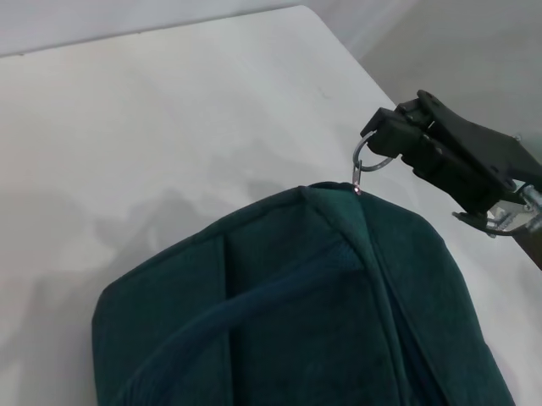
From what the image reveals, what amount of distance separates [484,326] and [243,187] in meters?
0.347

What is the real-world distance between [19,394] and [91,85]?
10.18 inches

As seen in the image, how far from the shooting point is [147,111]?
0.465m

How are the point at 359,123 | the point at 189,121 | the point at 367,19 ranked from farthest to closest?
the point at 367,19
the point at 359,123
the point at 189,121

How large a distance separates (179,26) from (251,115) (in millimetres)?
124

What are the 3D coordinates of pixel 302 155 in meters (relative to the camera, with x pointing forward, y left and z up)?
(0.577, -0.042, 0.056)

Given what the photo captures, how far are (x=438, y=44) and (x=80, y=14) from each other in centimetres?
132.3

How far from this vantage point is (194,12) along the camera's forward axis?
55.8 centimetres

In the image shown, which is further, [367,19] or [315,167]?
[367,19]

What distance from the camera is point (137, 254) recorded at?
37.7 cm

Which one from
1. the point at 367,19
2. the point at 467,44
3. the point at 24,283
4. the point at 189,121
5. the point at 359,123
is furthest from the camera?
the point at 467,44

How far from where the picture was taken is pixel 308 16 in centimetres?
78.4

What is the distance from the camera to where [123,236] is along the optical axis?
378 millimetres

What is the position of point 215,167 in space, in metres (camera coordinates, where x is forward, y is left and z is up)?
(0.478, 0.046, 0.035)

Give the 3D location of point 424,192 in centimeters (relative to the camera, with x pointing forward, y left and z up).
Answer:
(70.7, -21.7, 1.8)

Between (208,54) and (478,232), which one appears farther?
(478,232)

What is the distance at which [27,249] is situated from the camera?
1.083 feet

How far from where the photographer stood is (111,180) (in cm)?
39.9

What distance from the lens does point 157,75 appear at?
499 mm

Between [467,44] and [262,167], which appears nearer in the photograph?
[262,167]

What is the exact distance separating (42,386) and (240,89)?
0.376 m

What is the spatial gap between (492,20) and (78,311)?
57.22 inches

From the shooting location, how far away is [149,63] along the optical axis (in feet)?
1.648
